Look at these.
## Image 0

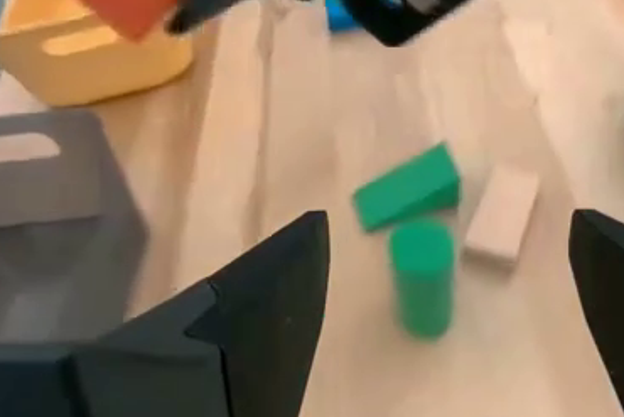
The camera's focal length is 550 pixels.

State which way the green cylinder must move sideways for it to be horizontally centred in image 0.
left
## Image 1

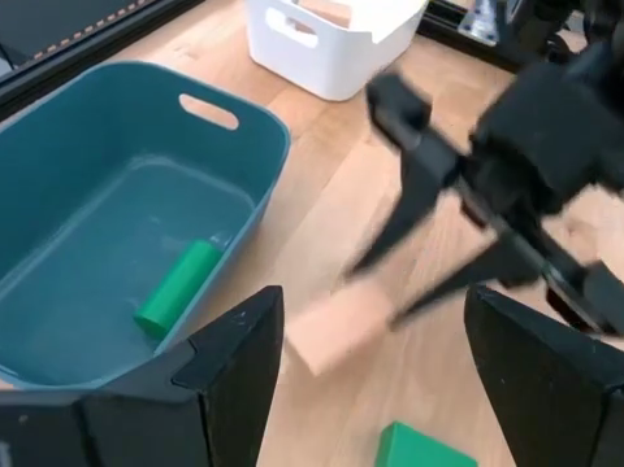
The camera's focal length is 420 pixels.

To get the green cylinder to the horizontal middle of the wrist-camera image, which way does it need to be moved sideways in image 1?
right
